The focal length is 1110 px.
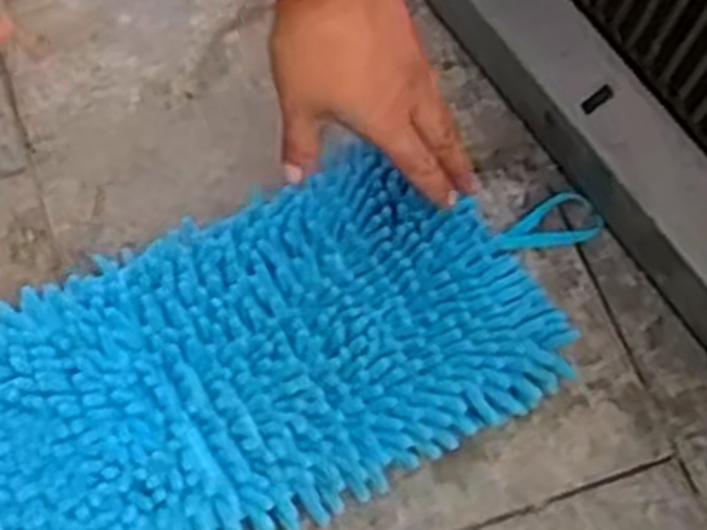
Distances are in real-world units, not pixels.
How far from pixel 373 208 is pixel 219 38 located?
17.4cm

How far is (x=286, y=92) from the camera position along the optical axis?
52.6 centimetres

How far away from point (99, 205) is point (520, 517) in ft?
1.01

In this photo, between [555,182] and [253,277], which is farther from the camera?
[555,182]

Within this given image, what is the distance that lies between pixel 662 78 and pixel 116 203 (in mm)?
327

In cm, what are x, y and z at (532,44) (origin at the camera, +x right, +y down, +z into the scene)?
(10.8, -13.4, 67.4)

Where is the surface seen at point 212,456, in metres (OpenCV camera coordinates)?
(-0.074, 0.101, 0.580)

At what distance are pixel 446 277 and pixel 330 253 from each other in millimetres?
67

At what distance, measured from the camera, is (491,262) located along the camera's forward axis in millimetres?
628

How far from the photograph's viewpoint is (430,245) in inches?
24.54

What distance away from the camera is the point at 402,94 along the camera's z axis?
0.53 meters

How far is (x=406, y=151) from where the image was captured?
54.8cm

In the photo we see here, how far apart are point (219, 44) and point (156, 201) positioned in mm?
119

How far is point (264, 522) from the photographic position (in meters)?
0.58

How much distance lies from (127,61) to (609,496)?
0.40m

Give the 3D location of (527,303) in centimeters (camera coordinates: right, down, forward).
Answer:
(9.8, 2.2, 62.3)

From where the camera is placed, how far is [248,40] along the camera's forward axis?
722 millimetres

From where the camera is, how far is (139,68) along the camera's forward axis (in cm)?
71.3

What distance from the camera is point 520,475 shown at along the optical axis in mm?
620
